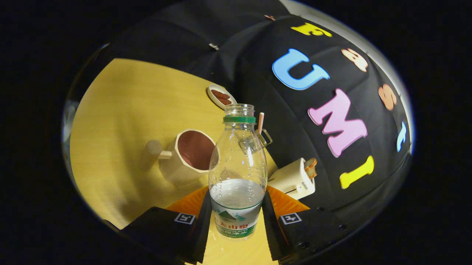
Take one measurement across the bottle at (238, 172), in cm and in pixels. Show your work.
Physical size ≈ 5.4 cm
Opposite edges: (208, 172), (266, 172)
Size in pixels = 266 - 208 = 58 px
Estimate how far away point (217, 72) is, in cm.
82.2
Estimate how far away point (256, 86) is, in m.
0.704
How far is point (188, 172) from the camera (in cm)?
15.2
